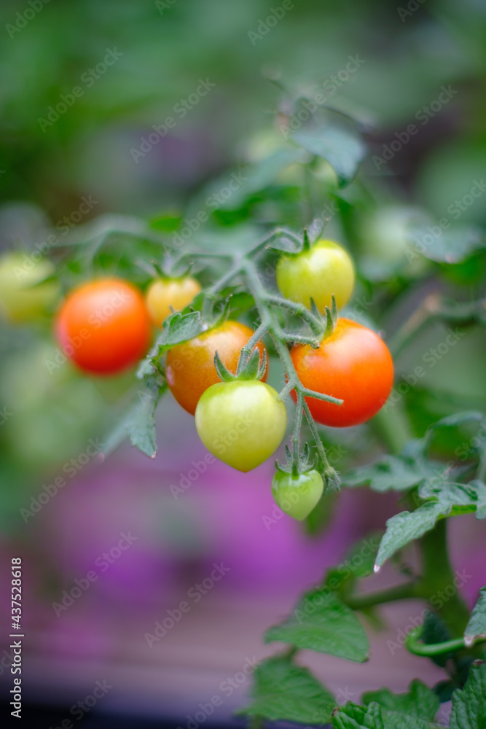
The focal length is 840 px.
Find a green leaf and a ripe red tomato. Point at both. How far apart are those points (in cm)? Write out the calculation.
Green leaf: at (323, 627), depth ≈ 23.0 cm
Ripe red tomato: at (346, 374), depth ≈ 21.5 cm
Gap in the image plane ≈ 6.9 cm
Depth gap = 23.0 - 21.5 = 1.5 cm
Total distance = sqrt(gap in the image plane^2 + depth gap^2) = sqrt(6.9^2 + 1.5^2) = 7.1 cm
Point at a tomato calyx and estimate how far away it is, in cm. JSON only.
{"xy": [243, 367], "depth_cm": 21.1}
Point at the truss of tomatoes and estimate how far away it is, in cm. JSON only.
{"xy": [245, 394], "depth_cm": 20.6}
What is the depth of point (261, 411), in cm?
20.5
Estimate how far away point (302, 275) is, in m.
0.230
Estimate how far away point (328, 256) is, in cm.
22.9
